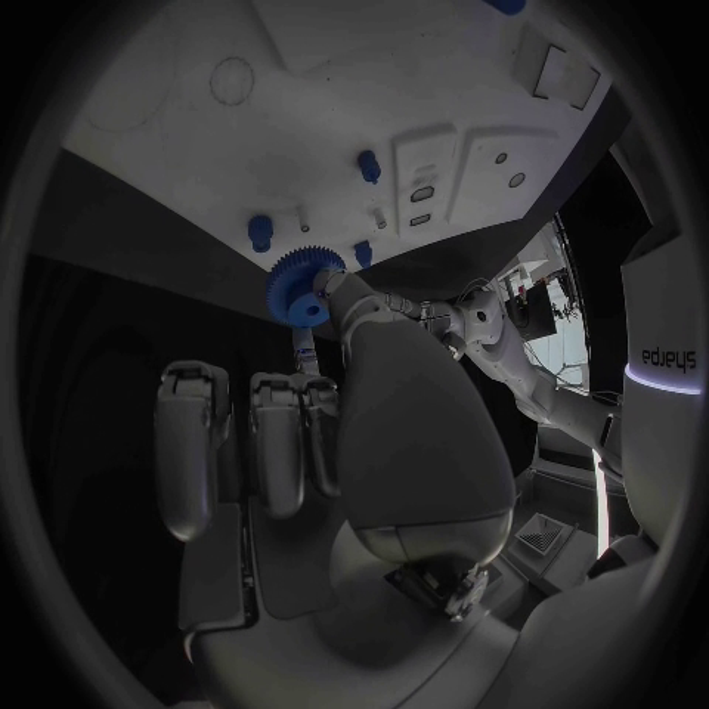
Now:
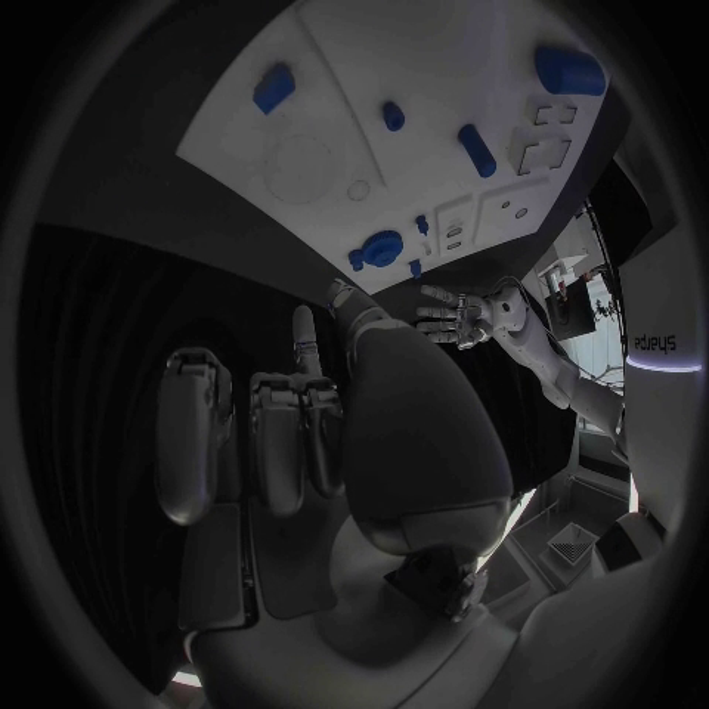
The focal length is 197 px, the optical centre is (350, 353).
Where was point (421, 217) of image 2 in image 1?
[368, 155]
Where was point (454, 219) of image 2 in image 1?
[423, 166]
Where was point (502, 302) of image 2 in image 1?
[477, 309]
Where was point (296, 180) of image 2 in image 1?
out of view
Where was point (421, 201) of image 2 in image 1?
[367, 119]
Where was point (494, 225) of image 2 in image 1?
[478, 194]
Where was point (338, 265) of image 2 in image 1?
[239, 244]
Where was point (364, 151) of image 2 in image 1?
out of view
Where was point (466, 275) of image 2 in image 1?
[430, 272]
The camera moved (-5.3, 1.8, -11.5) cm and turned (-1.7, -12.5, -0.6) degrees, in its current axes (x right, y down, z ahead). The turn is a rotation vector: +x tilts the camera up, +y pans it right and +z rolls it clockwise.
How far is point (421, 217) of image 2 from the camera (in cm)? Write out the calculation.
In image 1: (368, 155)
Lens distortion: too large to triangulate
Estimated depth ≈ 22.5 cm
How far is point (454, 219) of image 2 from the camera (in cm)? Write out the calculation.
In image 1: (423, 166)
Lens distortion: too large to triangulate
Estimated depth ≈ 22.4 cm
